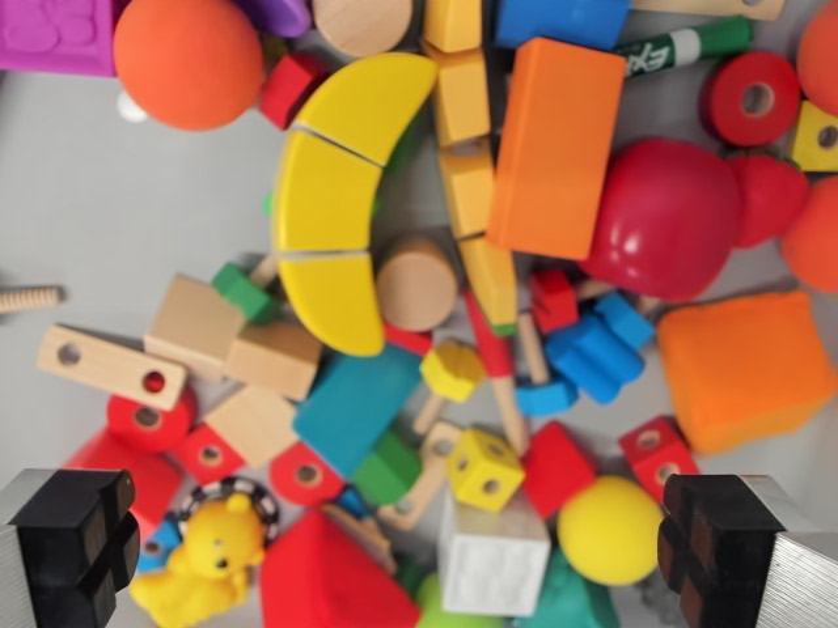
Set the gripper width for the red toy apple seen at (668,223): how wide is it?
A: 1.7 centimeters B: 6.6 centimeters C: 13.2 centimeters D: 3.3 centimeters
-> B
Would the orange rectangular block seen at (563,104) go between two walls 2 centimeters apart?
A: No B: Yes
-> A
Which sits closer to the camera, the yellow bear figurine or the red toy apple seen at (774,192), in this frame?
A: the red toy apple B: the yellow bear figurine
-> A
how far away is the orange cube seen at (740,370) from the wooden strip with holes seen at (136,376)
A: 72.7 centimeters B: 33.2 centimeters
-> B
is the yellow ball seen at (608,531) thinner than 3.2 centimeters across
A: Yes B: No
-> B
